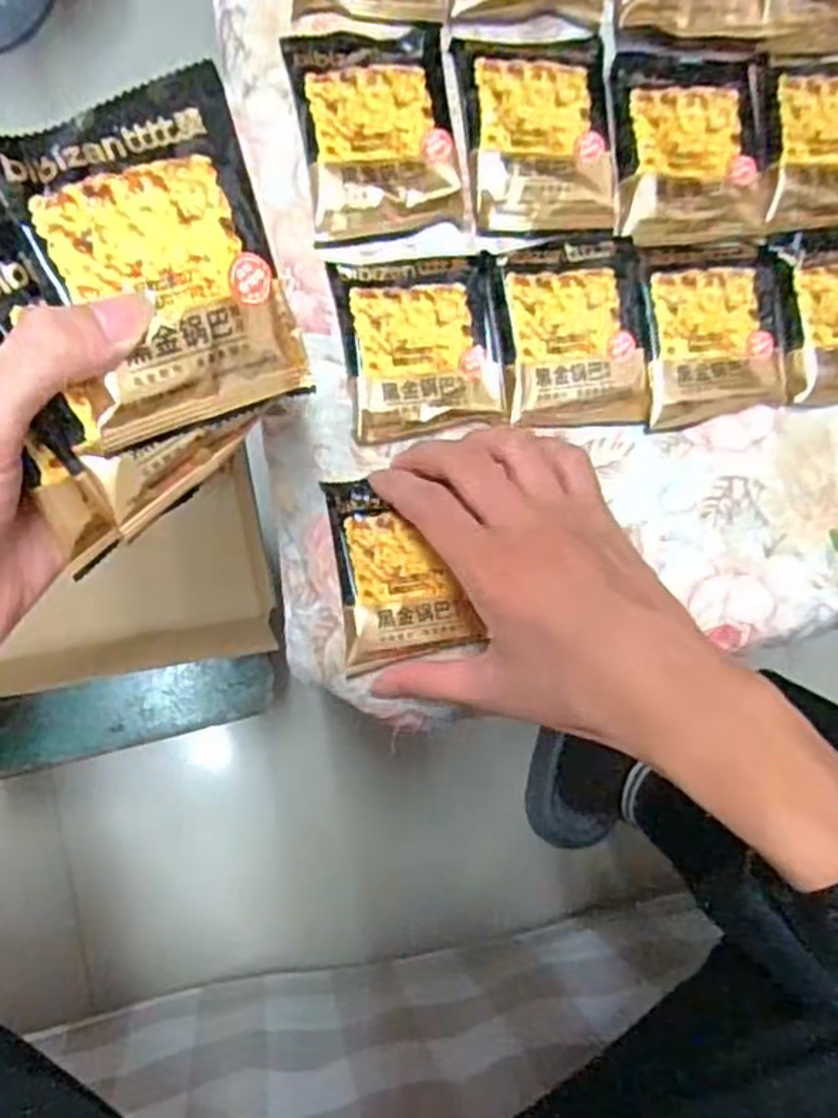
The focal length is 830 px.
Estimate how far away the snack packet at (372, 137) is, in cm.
39.0
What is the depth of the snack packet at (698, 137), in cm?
41.5
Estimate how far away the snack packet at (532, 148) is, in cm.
40.2
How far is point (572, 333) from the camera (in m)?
0.400
